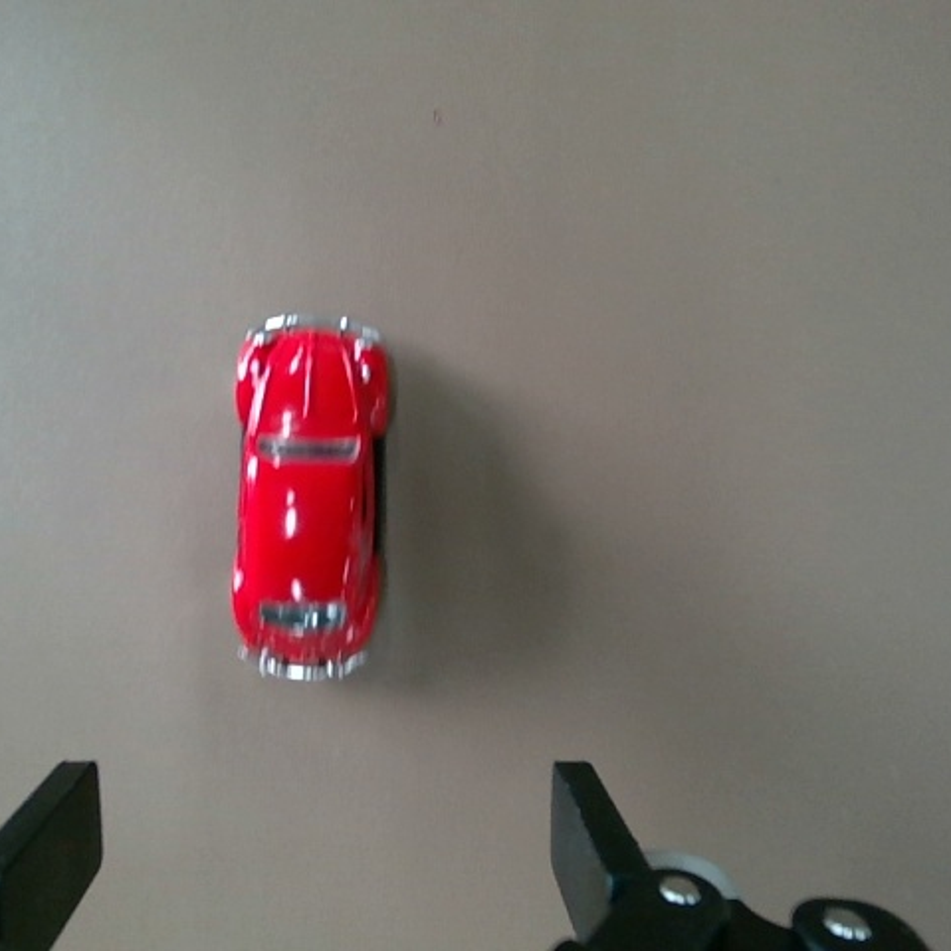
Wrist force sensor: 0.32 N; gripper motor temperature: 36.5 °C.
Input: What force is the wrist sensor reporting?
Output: The wrist sensor is reporting a force of 0.32 N.
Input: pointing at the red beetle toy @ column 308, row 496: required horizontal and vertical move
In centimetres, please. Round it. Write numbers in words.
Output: Left one centimetre, then up five centimetres
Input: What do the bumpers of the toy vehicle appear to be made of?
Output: Chrome-coloured metal or plastic.
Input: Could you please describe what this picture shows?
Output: The picture shows a shiny red toy car with silver bumpers resting on a plain greyish-brown surface, with the dark jaws of a gripper visible at the bottom edge.
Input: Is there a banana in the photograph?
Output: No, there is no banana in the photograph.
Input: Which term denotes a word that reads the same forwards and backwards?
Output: A palindrome.
